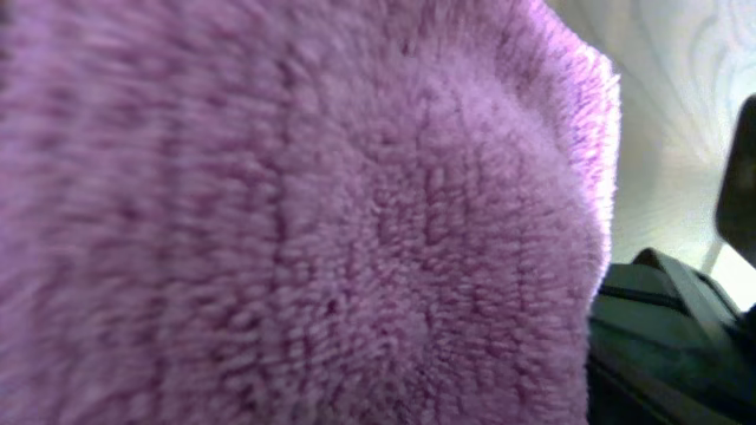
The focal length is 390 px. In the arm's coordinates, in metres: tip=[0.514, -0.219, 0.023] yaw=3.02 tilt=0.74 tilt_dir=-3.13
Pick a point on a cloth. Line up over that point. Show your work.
Cloth: at (308, 171)
Spot straight below the gripper: (377, 348)
Gap right in the image ≈ -0.019 m
Gap up in the image ≈ 0.049 m
Image right, in the arm's axes = (cos(yaw), sin(yaw)) = (cos(3.02), sin(3.02)) = (-0.993, 0.121)
Image up, in the arm's axes = (-sin(yaw), cos(yaw)) = (-0.121, -0.993)
Move = gap right × image right + gap up × image up = -0.019 × (-0.993, 0.121) + 0.049 × (-0.121, -0.993) = (0.013, -0.051) m
Target = tip + move = (0.514, -0.219) + (0.013, -0.051) = (0.527, -0.270) m
Distance to move = √(0.013² + (-0.051)²) = 0.053 m
Already lined up (within 0.02 m)? 0.053 ≥ 0.02, so no
